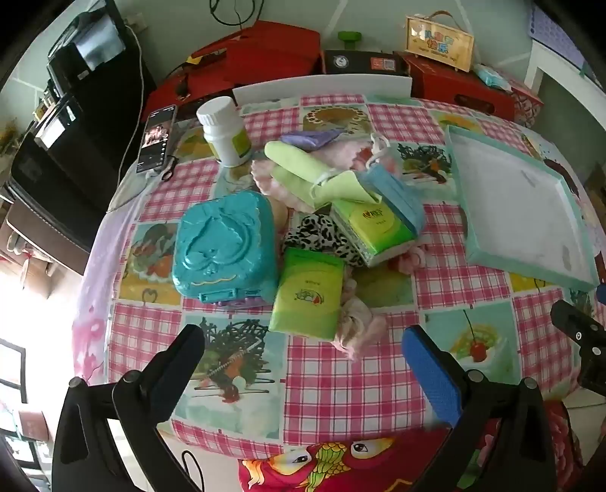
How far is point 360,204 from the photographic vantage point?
7.46 inches

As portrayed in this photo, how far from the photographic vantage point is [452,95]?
37.8 centimetres

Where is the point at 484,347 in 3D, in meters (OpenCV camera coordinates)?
(0.178, 0.085, 0.162)

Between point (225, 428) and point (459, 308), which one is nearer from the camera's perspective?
point (225, 428)

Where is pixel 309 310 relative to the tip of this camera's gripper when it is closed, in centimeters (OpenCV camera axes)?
(0.5, 0.0, 2.9)

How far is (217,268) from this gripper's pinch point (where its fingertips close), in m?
0.066

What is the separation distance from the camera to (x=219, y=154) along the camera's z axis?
29.2 cm

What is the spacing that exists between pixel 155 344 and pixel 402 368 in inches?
10.20

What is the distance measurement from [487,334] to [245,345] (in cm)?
24.1

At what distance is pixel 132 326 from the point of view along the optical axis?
226 millimetres

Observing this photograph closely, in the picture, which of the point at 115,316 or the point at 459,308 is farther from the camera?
the point at 115,316

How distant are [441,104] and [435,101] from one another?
1.5cm

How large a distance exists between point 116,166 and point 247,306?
28.68 inches

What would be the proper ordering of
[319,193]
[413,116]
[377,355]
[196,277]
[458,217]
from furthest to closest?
[413,116] > [458,217] > [319,193] > [377,355] > [196,277]

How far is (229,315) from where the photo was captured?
222 millimetres

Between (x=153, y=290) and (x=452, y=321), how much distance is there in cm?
33.1

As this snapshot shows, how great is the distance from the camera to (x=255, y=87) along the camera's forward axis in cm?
40.9

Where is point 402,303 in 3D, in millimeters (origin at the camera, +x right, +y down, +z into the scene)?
(94, 41, 201)

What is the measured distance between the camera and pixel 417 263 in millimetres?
195

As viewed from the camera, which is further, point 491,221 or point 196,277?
point 491,221

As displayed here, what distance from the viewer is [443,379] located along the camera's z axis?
6.5 cm

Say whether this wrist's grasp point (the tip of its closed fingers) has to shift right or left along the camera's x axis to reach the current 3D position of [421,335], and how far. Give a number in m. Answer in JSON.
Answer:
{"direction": "right", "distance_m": 0.054}

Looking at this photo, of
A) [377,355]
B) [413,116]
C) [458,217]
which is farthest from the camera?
[413,116]

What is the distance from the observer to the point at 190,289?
0.148 m

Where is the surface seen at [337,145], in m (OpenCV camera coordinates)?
(0.043, -0.137, 0.252)

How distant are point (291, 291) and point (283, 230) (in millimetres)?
106

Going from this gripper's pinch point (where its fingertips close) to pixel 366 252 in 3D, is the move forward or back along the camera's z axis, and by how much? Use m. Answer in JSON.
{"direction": "forward", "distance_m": 0.040}
